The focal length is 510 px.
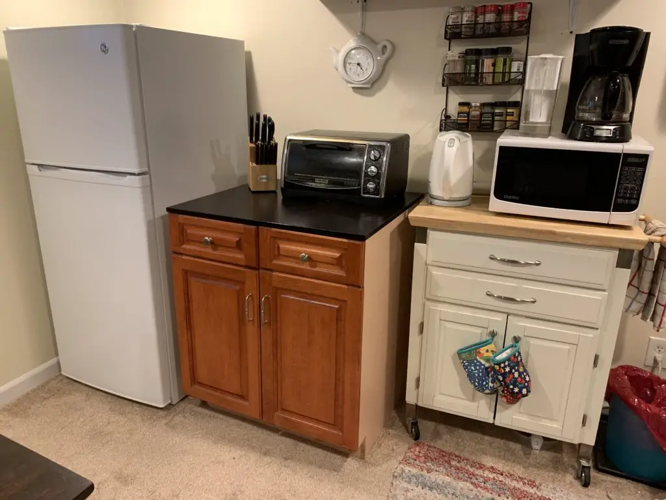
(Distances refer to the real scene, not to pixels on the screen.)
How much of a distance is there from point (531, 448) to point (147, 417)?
1.59 metres

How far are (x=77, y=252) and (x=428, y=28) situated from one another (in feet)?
5.63

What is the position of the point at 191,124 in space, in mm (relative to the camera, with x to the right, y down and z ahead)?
(-568, -506, 2039)

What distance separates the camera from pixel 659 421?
68.6 inches

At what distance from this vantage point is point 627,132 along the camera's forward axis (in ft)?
5.26

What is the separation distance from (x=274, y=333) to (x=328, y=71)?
119 cm

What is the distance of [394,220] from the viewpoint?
1840mm

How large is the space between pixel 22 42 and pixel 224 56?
0.75 metres

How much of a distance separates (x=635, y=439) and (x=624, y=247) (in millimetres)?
752

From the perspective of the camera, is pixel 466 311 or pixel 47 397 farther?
pixel 47 397

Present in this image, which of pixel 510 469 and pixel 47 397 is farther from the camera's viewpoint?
pixel 47 397

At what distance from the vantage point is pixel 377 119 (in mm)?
2230

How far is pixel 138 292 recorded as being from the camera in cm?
204

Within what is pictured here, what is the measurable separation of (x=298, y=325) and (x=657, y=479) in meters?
1.38

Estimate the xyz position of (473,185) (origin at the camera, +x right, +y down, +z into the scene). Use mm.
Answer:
(579, -265, 2096)

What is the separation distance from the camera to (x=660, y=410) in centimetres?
176

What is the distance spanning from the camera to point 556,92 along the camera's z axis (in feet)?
5.82

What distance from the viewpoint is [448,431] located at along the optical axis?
2107mm

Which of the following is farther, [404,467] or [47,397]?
[47,397]

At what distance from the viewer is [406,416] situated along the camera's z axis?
7.01 ft

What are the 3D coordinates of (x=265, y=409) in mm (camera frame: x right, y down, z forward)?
(-266, 625, 1986)
